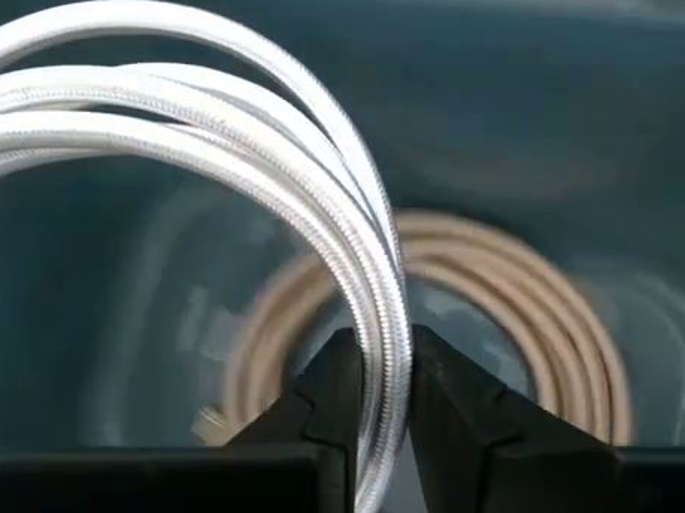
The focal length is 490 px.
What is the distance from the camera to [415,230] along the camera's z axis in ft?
0.59

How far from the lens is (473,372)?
8.0 cm

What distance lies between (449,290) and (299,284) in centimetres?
5.8

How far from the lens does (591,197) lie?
16.9cm

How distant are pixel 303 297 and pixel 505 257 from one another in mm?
76

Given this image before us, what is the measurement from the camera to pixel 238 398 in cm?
18.5

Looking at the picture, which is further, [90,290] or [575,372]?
[90,290]

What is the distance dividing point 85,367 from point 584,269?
20.5 centimetres

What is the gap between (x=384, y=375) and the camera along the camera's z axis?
0.301 ft

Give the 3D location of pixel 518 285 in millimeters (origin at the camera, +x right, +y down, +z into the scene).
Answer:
(63, 11, 175)

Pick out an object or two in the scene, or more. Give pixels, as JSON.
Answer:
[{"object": "tan coiled cable", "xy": [524, 321]}, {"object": "white braided USB cable coil", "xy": [120, 136]}]

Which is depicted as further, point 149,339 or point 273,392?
point 149,339

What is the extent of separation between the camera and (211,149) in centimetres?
8.1

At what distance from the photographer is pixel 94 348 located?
205 millimetres

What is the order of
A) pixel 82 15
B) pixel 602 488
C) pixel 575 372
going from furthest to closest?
pixel 575 372 > pixel 82 15 > pixel 602 488

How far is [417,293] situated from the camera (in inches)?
7.54

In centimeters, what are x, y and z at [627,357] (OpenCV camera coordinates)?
(10.3, 3.6, 17.4)

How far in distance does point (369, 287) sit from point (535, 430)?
0.04 meters
